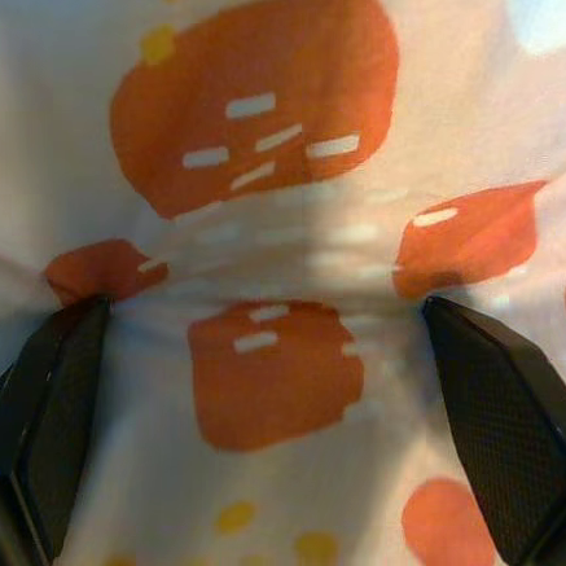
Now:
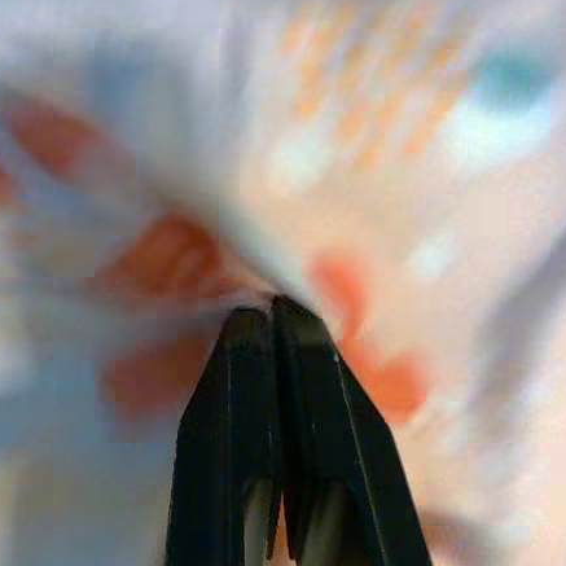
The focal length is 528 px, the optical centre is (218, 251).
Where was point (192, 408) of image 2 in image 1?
on the gripper
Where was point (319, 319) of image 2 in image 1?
moved
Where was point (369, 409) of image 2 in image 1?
on the gripper
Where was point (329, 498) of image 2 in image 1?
on the gripper
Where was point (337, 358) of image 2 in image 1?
on the gripper
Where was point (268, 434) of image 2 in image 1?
on the gripper
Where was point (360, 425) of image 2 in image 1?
on the gripper
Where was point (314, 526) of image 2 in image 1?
on the gripper
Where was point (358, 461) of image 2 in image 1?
on the gripper
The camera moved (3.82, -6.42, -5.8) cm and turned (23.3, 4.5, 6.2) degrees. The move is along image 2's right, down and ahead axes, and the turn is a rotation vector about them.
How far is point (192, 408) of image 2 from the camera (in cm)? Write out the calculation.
Same point in image 1: it moves with the camera, so can't triangulate
Depth ≈ 7.4 cm
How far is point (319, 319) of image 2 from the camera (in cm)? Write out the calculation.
Same point in image 1: it moved, so can't triangulate
Depth ≈ 8.9 cm
